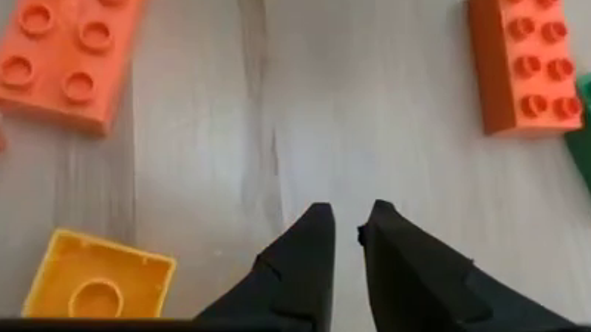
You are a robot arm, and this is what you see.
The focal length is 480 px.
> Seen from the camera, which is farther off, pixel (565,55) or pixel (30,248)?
pixel (565,55)
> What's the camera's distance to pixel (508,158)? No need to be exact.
about 0.19m
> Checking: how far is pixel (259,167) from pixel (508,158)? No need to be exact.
about 0.10m
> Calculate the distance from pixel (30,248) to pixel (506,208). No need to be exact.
about 0.17m
